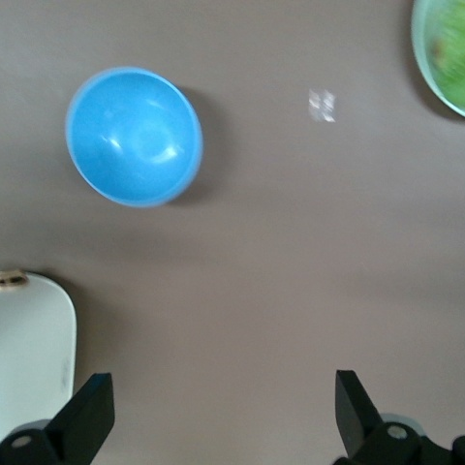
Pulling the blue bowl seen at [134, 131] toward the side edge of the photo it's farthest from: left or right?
Right
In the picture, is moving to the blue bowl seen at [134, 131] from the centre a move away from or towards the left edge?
Towards
